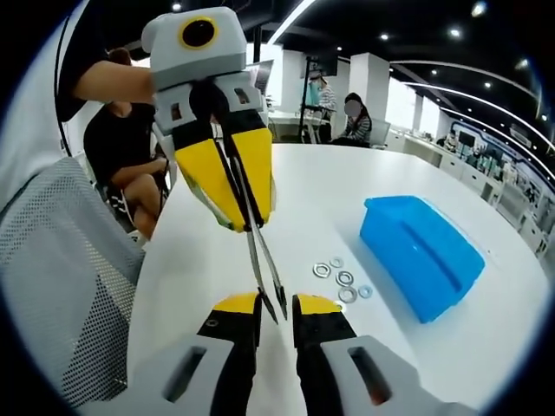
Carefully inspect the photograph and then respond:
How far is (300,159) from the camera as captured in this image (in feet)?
1.65

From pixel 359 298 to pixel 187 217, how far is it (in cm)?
24.5

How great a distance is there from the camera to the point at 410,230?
0.24 m

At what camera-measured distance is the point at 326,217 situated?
0.27 meters

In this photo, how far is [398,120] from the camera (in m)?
3.95

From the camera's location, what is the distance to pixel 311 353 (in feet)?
0.17

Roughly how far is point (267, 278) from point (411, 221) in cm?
24.1

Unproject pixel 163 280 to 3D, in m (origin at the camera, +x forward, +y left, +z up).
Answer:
(0.152, 0.119, -0.071)

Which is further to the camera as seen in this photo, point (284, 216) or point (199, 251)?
point (284, 216)

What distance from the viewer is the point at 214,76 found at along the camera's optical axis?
0.11 meters

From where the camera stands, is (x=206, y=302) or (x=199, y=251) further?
(x=199, y=251)

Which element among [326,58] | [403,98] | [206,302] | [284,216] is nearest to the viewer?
[206,302]

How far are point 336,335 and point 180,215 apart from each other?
0.851 feet

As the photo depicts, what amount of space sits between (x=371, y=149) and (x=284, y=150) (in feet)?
1.51

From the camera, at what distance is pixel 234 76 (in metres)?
0.11

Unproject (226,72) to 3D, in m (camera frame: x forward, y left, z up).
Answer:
(0.112, 0.042, 0.113)

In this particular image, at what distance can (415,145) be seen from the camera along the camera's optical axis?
7.481 feet

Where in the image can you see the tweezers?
(268,259)
